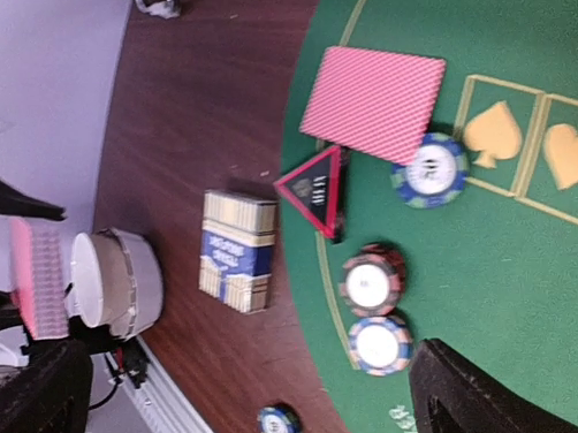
The hand-frame displacement from the fingertips to the pink card at (373, 98) is 75 millimeters right, 32 millimeters up and 160 millimeters forward.
Compared with the jaws, the red-black triangle marker at (312, 187) is off to the right.
Looking down the gripper's axis, the fingertips are behind the red-black triangle marker at (312, 187) by 165 millimeters.
